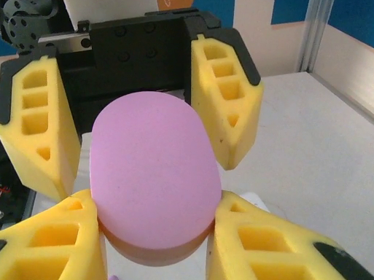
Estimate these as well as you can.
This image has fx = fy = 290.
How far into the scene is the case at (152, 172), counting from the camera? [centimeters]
~8 cm

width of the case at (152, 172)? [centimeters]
~4 cm

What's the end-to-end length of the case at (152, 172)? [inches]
~2 in

